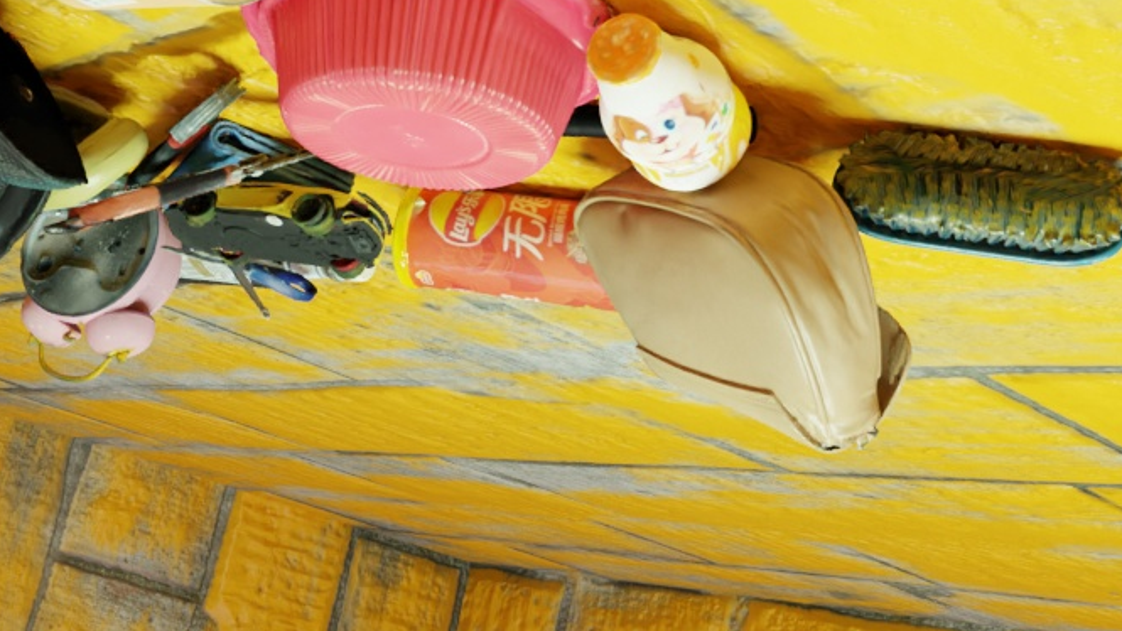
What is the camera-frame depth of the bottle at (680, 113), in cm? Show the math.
Opposite edges: (598, 26), (730, 171)
Actual span across the view ≈ 9.2 cm
Span in the image = √((730 − 598)² + (171 − 26)²) = 196 px
Focal length ≈ 1550 px
Distance from the camera = focal length × actual span ÷ span in the image = 1550 × 9.2 ÷ 196 = 72.8 cm
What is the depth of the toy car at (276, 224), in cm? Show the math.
Opposite edges: (164, 214), (385, 238)
Actual span across the view ≈ 14.5 cm
Span in the image = √((385 − 164)² + (238 − 214)²) = 222 px
Distance from the camera = focal length × actual span ÷ span in the image = 1550 × 14.5 ÷ 222 = 101.2 cm
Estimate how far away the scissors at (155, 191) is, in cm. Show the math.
Opposite edges: (66, 217), (246, 167)
Actual span across the view ≈ 12.4 cm
Span in the image = √((246 − 66)² + (217 − 167)²) = 187 px
Distance from the camera = focal length × actual span ÷ span in the image = 1550 × 12.4 ÷ 187 = 102.8 cm
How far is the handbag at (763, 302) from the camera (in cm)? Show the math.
Opposite edges: (581, 200), (875, 431)
Actual span across the view ≈ 19.8 cm
Span in the image = √((875 − 581)² + (431 − 200)²) = 374 px
Distance from the camera = focal length × actual span ÷ span in the image = 1550 × 19.8 ÷ 374 = 82.1 cm
